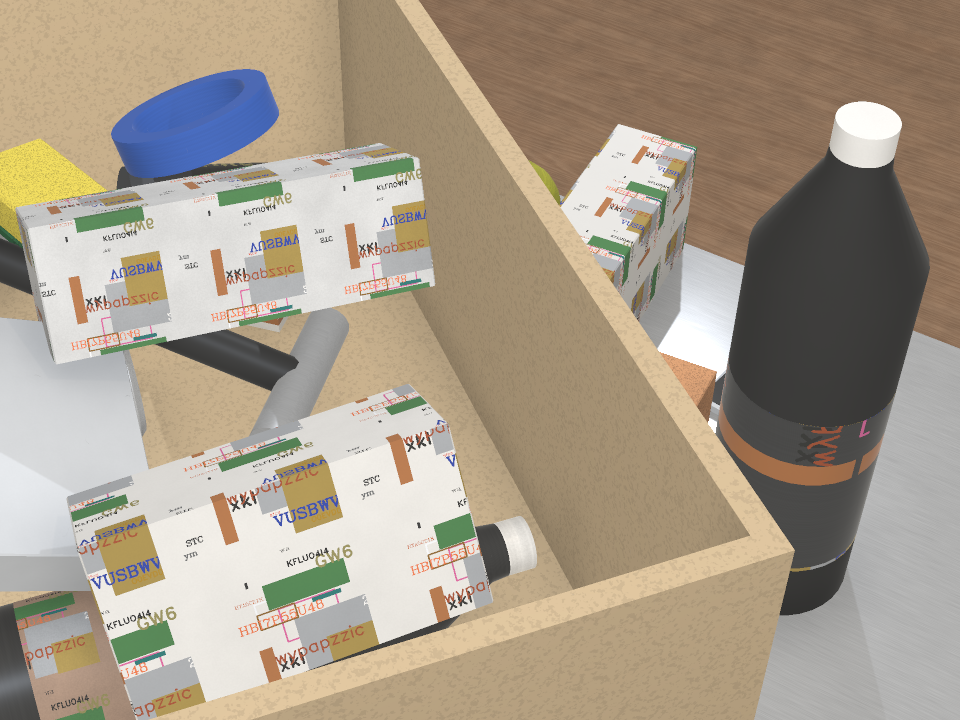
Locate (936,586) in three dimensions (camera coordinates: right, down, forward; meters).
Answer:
(0.266, 0.132, 0.931)

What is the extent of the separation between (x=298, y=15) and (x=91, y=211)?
342 millimetres

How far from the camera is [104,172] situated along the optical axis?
1.122 meters

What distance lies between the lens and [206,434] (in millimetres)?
1004

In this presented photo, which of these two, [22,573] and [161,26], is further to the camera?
[161,26]

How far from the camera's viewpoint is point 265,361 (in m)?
0.956

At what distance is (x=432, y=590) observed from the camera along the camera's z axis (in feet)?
2.458

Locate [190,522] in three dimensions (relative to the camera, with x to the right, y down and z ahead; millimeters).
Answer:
(-127, 71, 704)

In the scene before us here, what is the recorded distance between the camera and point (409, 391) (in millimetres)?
780

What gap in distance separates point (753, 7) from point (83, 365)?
2.526 meters

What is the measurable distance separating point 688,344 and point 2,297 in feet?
1.535

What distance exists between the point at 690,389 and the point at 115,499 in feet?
1.153

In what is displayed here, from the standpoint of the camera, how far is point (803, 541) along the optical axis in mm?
868

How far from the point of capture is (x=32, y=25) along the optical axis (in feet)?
3.373

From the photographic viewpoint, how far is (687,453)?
0.712 metres

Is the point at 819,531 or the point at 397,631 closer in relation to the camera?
the point at 397,631

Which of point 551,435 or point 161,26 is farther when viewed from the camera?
point 161,26

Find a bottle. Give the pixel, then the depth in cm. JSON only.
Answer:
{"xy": [824, 345], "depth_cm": 76.9}
